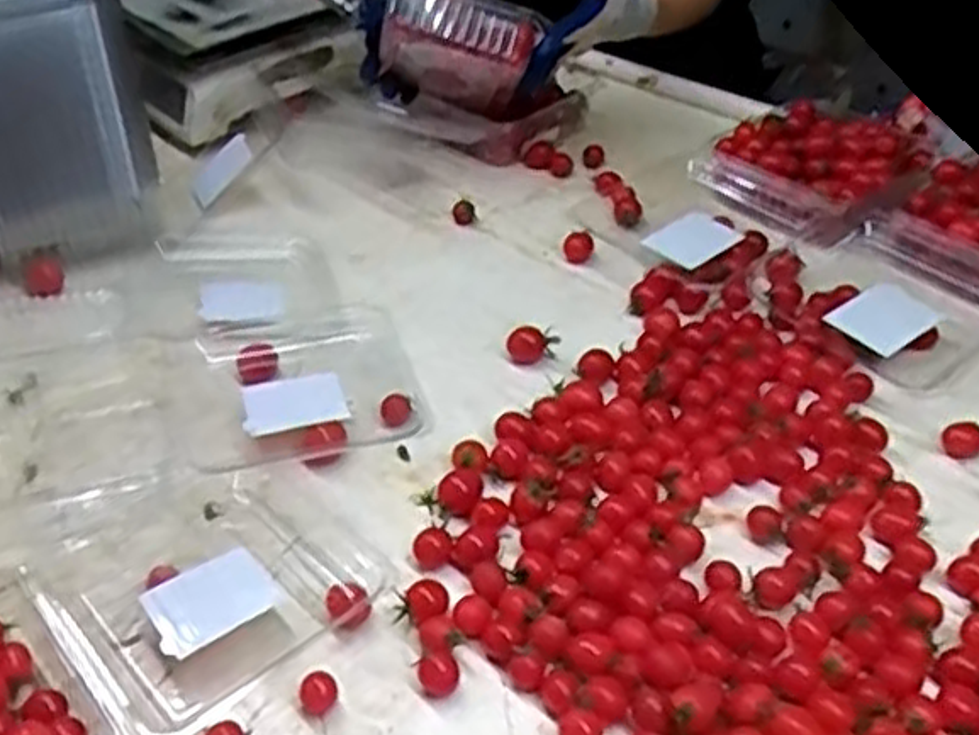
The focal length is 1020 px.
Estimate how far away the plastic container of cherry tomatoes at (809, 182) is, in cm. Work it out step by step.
Edge pixels: (709, 148), (909, 195)
True size ≈ 19.6 cm
Size in pixels = √((909 − 709)² + (195 − 148)²) = 205 px
Depth = focal length × true size / size in pixels = 1020 × 19.6 / 205 = 97.5 cm
